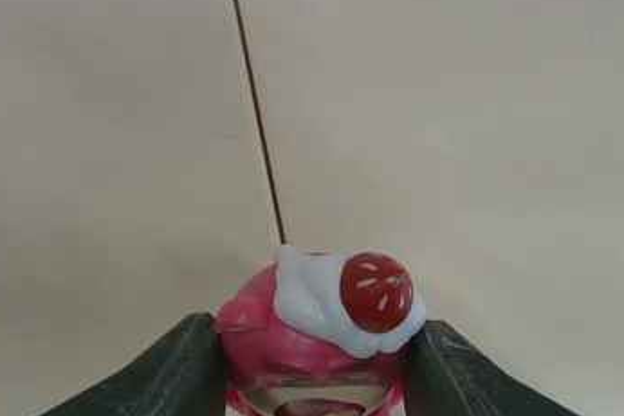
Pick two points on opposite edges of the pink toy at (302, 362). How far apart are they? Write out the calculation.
Actual size ≈ 3.5 cm
Endpoints: (221, 337), (398, 393)
Apparent size = √((398 − 221)² + (393 − 337)²) = 186 px
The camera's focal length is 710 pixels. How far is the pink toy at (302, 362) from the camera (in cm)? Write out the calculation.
Distance from the camera = focal length × actual size ÷ apparent size = 710 × 3.5 ÷ 186 = 13.4 cm
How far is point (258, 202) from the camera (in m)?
0.219
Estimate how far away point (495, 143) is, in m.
0.222
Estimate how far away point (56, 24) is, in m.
0.257
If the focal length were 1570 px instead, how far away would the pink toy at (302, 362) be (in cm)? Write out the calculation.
Distance from the camera = focal length × actual size ÷ apparent size = 1570 × 3.5 ÷ 186 = 29.5 cm
